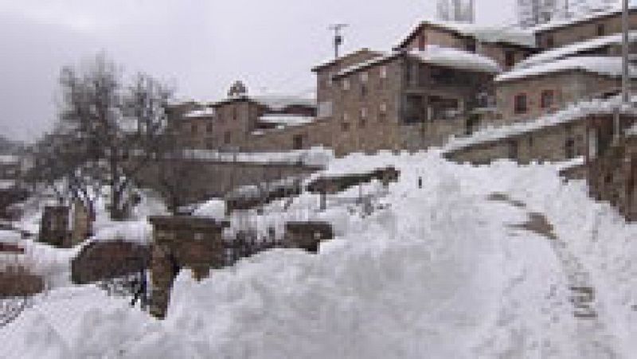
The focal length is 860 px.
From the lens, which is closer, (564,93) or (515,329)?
(515,329)

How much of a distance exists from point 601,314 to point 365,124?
42.9 m

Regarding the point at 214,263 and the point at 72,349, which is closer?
the point at 72,349

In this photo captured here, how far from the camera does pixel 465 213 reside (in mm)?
20438

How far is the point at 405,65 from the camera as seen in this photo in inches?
2077

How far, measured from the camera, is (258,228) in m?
17.0

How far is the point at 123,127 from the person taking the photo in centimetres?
4878

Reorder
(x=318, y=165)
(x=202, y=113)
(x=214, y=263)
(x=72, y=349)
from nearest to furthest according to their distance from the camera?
(x=72, y=349), (x=214, y=263), (x=318, y=165), (x=202, y=113)

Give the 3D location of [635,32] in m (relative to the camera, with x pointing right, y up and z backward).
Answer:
(18.16, 8.45, -49.16)

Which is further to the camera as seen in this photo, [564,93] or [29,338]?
[564,93]

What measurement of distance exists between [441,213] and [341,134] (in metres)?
37.6

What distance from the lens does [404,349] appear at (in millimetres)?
10164

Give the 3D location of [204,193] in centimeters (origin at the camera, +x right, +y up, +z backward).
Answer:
(-693, -82, -5197)

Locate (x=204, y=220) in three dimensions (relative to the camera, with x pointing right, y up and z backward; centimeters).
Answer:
(-138, -49, -1038)

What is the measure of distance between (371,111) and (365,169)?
36.1 ft

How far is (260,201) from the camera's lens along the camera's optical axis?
3934 centimetres

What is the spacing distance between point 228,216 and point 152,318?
15.2 metres

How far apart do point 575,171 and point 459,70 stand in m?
29.6

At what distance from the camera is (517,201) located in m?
24.8

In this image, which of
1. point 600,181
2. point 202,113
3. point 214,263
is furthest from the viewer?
point 202,113

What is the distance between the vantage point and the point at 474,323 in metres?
11.9

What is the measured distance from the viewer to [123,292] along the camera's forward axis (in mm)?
12570

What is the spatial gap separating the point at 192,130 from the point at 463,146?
36465 millimetres
